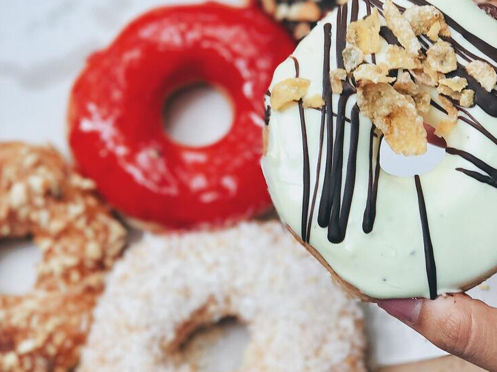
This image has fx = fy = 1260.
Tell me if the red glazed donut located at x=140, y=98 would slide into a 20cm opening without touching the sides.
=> Yes
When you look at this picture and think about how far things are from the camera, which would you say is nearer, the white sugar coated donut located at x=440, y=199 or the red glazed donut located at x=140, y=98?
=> white sugar coated donut
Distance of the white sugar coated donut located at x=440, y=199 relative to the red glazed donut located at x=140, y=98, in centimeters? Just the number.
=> 13.3
